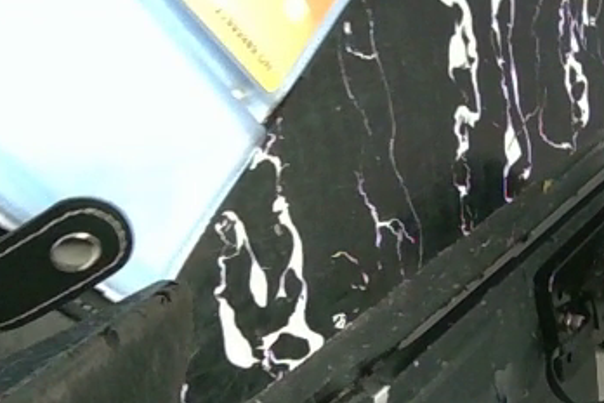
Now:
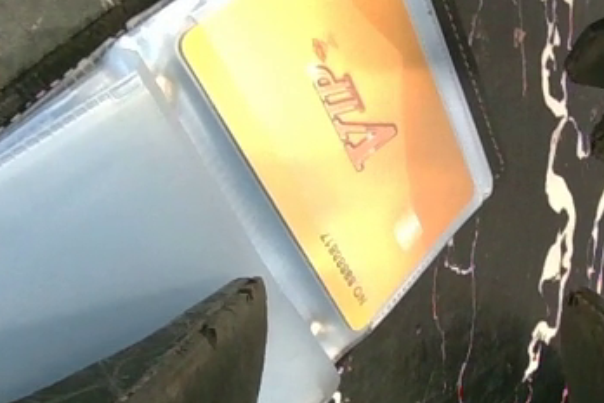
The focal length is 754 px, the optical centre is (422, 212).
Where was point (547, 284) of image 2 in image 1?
[457, 71]
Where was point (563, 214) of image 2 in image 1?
[455, 7]
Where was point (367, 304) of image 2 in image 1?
[274, 70]
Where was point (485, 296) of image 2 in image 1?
[395, 80]
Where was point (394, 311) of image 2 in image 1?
[305, 81]
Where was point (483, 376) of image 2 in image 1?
[414, 153]
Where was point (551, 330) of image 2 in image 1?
[473, 114]
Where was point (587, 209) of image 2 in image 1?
[480, 3]
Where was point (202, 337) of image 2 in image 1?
on the gripper
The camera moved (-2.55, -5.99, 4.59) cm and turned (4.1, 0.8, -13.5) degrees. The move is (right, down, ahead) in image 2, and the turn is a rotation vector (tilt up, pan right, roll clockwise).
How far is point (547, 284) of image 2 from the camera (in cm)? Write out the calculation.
In image 1: (457, 71)
Lens distortion: small
With the camera's turn undone = (457, 71) rotated by (-4.1, -0.8, 13.5) degrees = (472, 136)
Parallax in y = 136 - 284 = -148 px
Pixels from centre = 136 - 212 = -76 px
Depth = (focal length × move down - pixels from centre × move ahead) / parallax = (754 × (-5.99) - (-76) × 4.59) / (-148) = (-4516.46 - (-348.84)) / (-148) = -4167.62 / (-148) = 28.2 cm
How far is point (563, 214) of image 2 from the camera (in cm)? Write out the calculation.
In image 1: (455, 7)
Lens distortion: small
With the camera's turn undone = (455, 7) rotated by (-4.1, -0.8, 13.5) degrees = (484, 75)
Parallax in y = 75 - 214 = -139 px
Pixels from centre = 75 - 212 = -137 px
Depth = (focal length × move down - pixels from centre × move ahead) / parallax = (754 × (-5.99) - (-137) × 4.59) / (-139) = (-4516.46 - (-628.83)) / (-139) = -3887.63 / (-139) = 28.0 cm
